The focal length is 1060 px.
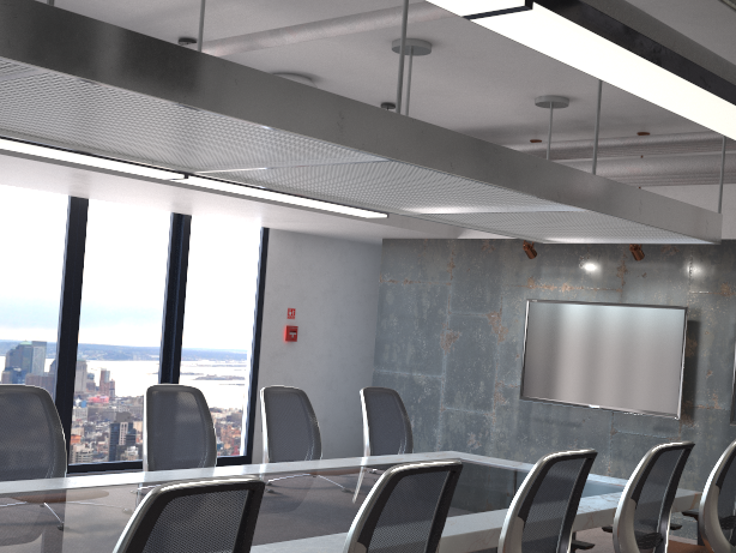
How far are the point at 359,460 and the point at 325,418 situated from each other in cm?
545

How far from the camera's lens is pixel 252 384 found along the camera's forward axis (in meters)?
11.3

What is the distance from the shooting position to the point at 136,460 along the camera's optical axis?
33.7 feet

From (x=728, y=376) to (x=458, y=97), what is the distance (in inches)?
128

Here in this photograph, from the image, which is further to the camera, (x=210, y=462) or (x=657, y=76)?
(x=210, y=462)

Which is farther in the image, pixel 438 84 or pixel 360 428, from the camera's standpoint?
pixel 360 428

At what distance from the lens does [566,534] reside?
4497 mm

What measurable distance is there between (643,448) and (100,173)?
5106 millimetres

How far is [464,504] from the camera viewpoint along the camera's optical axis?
525cm

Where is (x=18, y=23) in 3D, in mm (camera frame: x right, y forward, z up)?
(-1019, 3151, 737)

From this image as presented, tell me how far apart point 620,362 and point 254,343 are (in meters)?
3.95

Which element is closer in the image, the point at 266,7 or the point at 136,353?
the point at 266,7

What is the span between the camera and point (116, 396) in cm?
1008

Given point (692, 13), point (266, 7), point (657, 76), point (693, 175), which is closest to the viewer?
point (657, 76)

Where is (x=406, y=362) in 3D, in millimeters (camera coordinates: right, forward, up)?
(407, 11058, -902)

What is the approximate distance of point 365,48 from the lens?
6805 mm

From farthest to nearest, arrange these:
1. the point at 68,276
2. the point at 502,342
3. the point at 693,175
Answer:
1. the point at 502,342
2. the point at 68,276
3. the point at 693,175

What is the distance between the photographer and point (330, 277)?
1209cm

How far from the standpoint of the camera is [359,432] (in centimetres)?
1251

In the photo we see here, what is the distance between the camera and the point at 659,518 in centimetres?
522

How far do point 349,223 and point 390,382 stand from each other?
2.02 m

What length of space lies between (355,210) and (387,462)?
2.19 meters

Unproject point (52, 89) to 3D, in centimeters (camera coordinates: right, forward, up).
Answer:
(-106, 362, 63)
